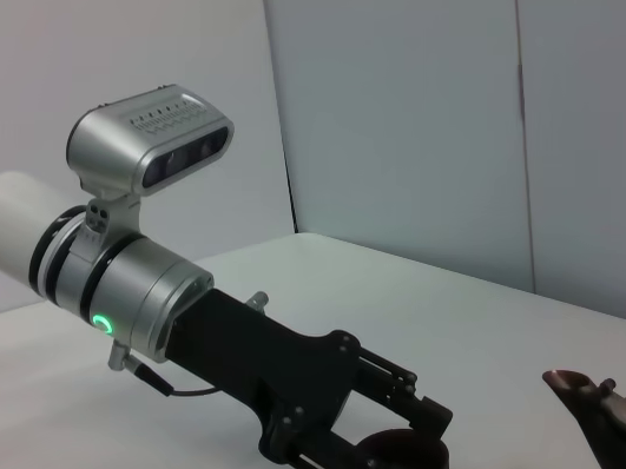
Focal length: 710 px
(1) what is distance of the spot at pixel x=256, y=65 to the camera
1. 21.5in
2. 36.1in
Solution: 2
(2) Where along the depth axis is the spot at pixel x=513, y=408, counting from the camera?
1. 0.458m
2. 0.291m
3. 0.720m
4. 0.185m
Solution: 1
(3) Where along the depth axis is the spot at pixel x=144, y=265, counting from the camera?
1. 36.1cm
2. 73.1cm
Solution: 1
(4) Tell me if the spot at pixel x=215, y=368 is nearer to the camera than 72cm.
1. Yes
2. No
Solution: 1
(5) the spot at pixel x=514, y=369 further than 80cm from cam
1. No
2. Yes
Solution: 1
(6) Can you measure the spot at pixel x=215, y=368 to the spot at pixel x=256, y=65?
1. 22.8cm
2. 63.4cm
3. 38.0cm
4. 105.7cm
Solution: 2
